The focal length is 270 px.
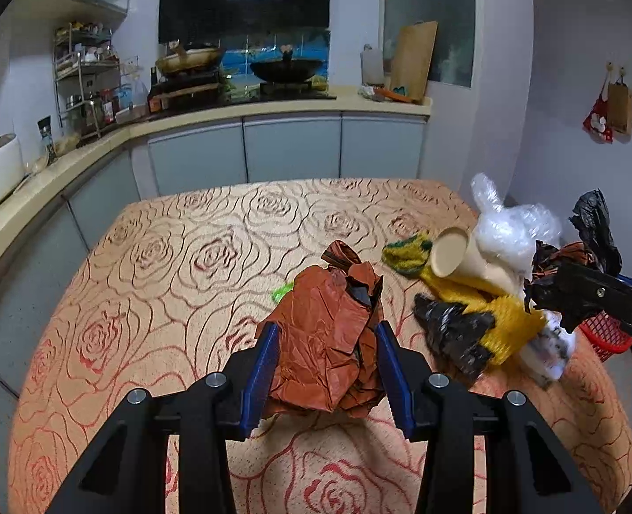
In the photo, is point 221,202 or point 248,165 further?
point 248,165

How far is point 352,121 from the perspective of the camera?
0.936 meters

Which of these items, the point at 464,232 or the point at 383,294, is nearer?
the point at 464,232

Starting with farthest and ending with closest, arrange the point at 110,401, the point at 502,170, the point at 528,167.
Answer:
the point at 528,167, the point at 502,170, the point at 110,401

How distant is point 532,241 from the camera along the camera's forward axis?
20.0 centimetres

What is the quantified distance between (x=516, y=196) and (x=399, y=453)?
2.509 metres

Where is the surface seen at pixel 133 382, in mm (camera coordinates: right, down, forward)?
(-158, 106, 177)

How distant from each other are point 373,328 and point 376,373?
20 millimetres

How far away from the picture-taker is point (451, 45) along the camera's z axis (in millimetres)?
709

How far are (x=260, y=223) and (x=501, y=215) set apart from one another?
30.2 centimetres

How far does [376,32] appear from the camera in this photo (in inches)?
44.48

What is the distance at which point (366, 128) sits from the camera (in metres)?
0.962

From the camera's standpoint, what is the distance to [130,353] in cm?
19.9

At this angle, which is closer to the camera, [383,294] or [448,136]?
[383,294]

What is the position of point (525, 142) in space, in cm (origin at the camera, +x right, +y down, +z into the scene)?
(173.1, -97.4, 161.6)

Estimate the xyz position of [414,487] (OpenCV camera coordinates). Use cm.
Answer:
(6.3, 15.0, 12.1)

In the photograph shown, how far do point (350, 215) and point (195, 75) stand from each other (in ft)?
3.044

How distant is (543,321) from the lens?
0.585ft

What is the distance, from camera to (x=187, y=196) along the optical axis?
454 millimetres

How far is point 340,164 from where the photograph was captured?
3.394ft

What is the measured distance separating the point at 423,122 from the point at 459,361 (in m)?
1.093

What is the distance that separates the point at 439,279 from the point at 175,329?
26.5 cm

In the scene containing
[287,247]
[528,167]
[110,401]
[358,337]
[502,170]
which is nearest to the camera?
[358,337]
